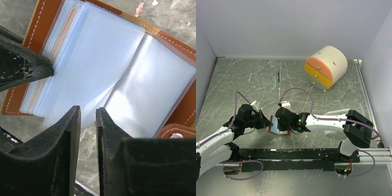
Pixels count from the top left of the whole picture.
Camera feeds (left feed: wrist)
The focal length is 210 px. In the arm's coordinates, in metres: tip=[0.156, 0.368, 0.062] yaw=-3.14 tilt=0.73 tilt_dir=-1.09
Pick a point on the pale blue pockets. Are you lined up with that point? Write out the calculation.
Pale blue pockets: at (109, 60)
Going straight down, the gripper lands at: (101, 101)
Error right in the picture ≈ 0.007 m
Error up in the picture ≈ 0.033 m
Picture right, in the arm's axes = (cos(yaw), sin(yaw)) = (cos(-3.14), sin(-3.14)) = (-1.000, -0.002)
Picture up, in the arm's axes = (-sin(yaw), cos(yaw)) = (0.002, -1.000)
Move = error right × picture right + error up × picture up = 0.007 × (-1.000, -0.002) + 0.033 × (0.002, -1.000) = (-0.007, -0.033) m
Target = tip + move = (0.156, 0.368) + (-0.007, -0.033) = (0.149, 0.335) m
Distance to move = √((-0.007)² + (-0.033)²) = 0.034 m
Lined up (within 0.02 m)? 0.034 ≥ 0.02, so no
